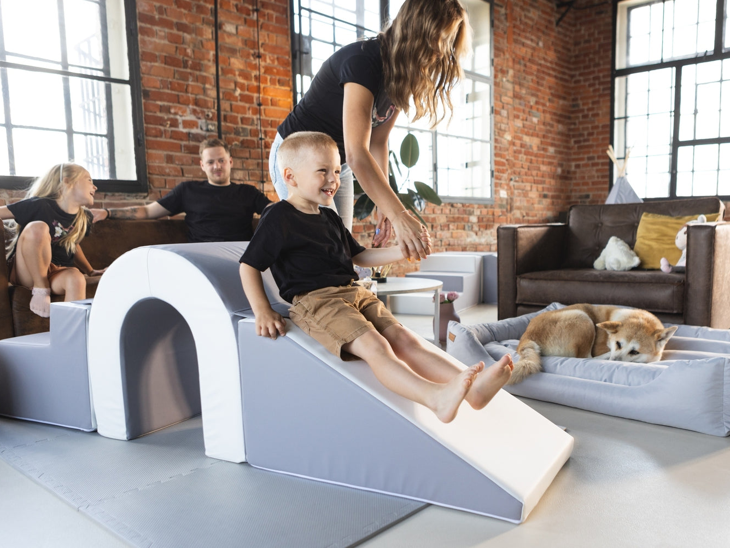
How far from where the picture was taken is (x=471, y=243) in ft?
21.8

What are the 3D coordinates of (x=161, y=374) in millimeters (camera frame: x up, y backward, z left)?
(-369, -2102, 746)

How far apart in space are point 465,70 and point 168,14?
138 inches

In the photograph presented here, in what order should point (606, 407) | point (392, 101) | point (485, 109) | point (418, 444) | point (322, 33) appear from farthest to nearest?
point (485, 109) → point (322, 33) → point (606, 407) → point (392, 101) → point (418, 444)

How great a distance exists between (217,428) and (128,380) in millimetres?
401

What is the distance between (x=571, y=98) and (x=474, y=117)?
2.29 meters

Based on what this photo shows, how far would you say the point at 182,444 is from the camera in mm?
1960

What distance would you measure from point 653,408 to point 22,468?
6.93 feet

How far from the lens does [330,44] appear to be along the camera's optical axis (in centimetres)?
509

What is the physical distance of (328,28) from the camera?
5073 mm

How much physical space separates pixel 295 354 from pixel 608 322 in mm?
1485

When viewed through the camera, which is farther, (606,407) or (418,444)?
(606,407)

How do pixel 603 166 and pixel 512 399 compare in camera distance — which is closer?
pixel 512 399

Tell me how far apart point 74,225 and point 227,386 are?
1.93 m

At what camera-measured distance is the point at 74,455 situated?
6.15 ft

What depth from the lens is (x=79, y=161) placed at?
12.6 ft

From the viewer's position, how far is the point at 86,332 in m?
2.03

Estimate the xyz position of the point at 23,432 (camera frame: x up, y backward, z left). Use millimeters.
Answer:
(-580, -2114, 1250)

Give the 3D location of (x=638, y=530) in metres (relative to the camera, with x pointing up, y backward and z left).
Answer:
(-0.61, -1.33, -0.65)

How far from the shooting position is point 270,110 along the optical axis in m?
4.61

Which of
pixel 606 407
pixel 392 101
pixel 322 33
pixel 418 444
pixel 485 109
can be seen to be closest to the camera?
pixel 418 444

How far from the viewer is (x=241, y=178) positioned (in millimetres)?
4486

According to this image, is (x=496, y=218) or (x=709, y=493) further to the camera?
(x=496, y=218)
